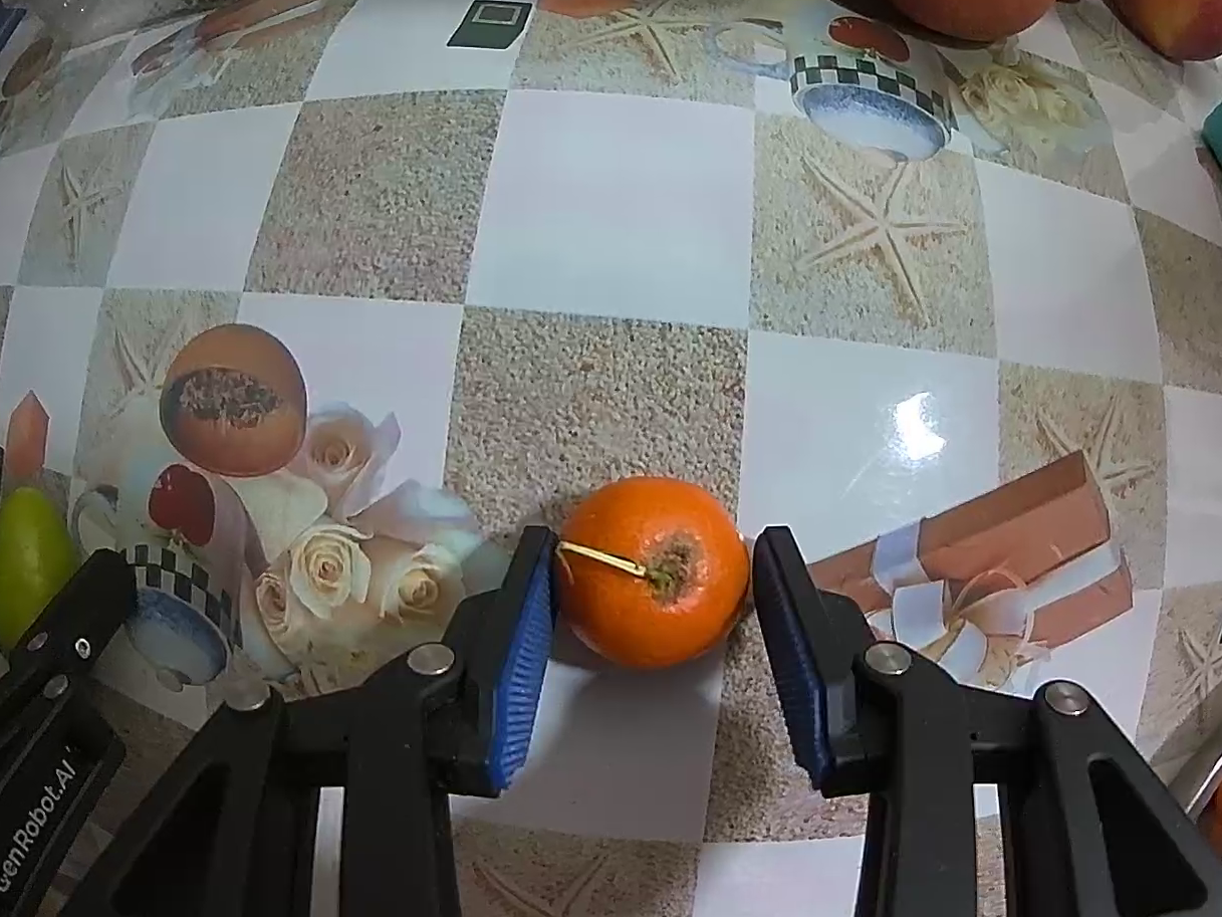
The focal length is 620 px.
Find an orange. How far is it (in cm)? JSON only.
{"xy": [662, 618], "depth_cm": 10.1}
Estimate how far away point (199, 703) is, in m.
0.117
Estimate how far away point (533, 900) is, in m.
0.111
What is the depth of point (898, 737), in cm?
6.2
